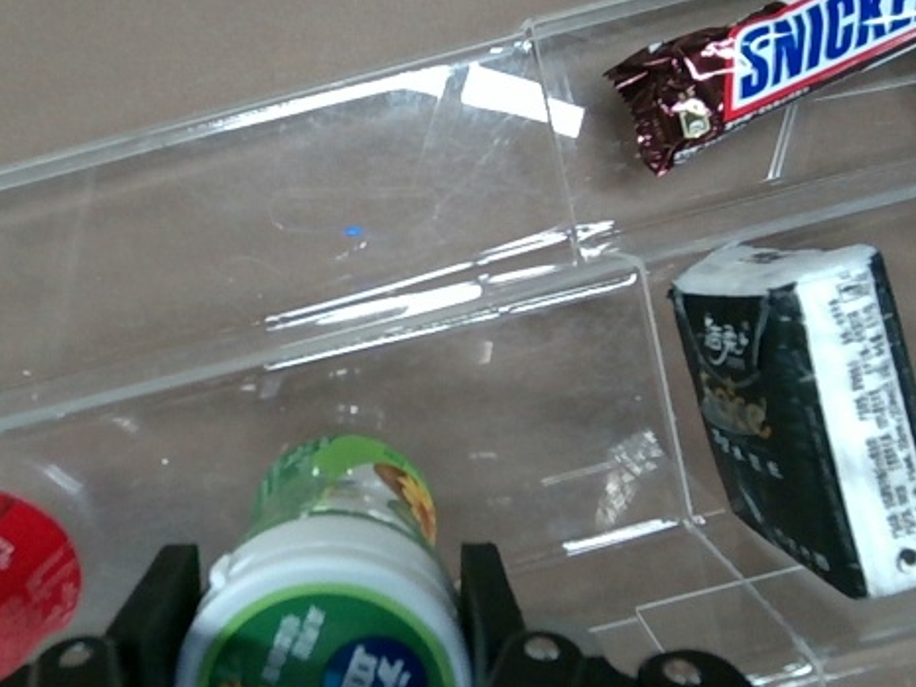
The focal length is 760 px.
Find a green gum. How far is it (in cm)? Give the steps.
Location: (326, 646)
Opposite edges: (197, 609), (458, 609)
Span in pixels = 458 - 197 = 261 px
True span: about 4.4 cm
Distance from the camera = focal length * true span / span in pixels = 760 * 4.4 / 261 = 12.8 cm
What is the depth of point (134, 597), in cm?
12.3
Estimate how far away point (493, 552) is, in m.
0.139
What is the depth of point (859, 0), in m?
0.236
